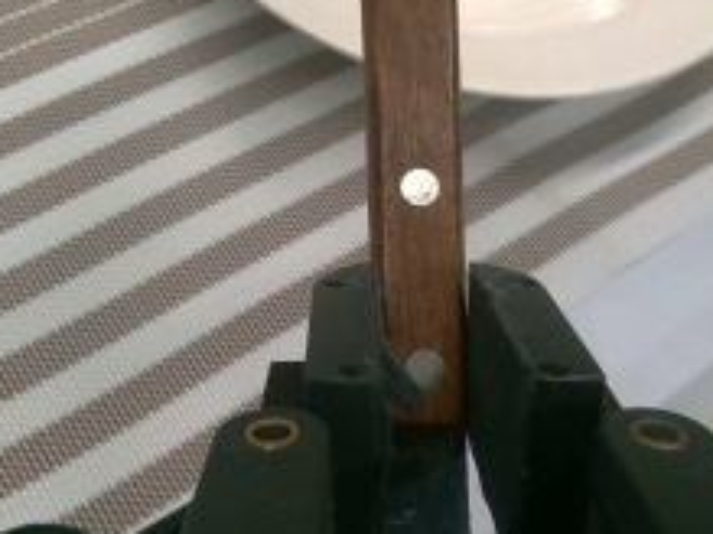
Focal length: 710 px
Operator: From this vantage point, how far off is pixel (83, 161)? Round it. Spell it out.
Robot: Twenty-one centimetres.
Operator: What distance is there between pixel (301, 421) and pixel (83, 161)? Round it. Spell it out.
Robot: Seventeen centimetres.
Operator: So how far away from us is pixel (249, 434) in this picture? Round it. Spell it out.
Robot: Seven centimetres.
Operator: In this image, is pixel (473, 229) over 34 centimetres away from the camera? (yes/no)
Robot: No.
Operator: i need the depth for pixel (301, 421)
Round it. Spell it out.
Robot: Seven centimetres.
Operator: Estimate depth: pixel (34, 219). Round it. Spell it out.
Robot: Twenty centimetres.
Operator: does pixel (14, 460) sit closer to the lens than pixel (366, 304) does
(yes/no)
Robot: No.
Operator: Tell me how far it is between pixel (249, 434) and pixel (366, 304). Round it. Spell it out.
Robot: Three centimetres.
